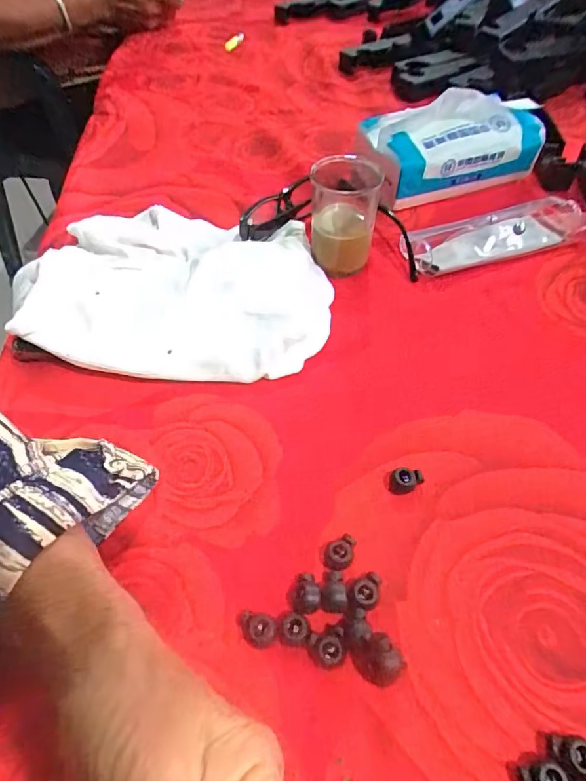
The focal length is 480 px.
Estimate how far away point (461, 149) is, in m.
0.42
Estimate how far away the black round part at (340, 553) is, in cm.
26.3
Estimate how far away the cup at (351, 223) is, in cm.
39.1
